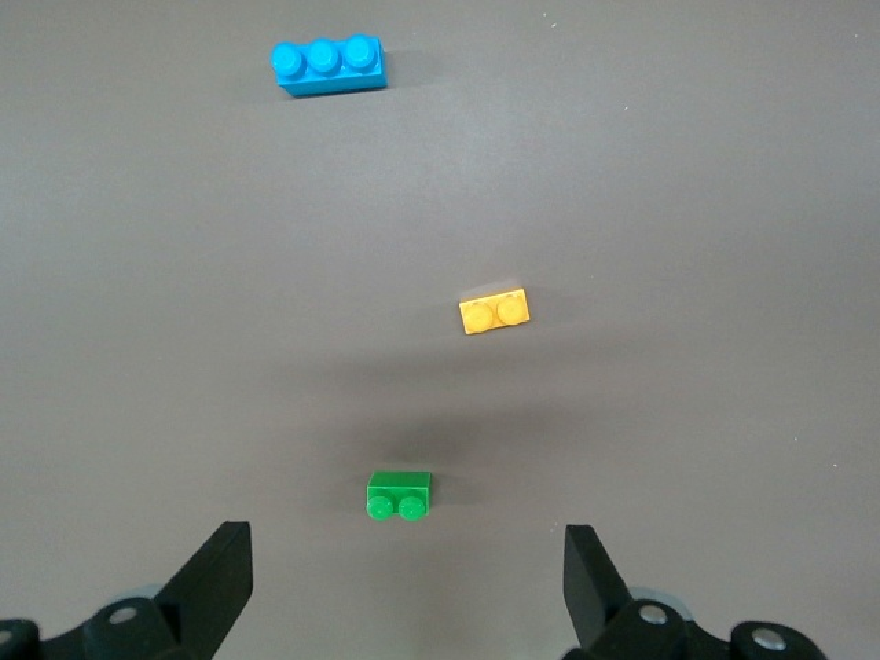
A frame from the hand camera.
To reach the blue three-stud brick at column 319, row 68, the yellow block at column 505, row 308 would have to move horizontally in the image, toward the left.
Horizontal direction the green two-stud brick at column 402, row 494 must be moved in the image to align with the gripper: right.
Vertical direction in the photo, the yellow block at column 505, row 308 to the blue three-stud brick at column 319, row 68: up.
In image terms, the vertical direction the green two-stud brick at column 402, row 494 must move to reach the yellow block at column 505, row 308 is up.
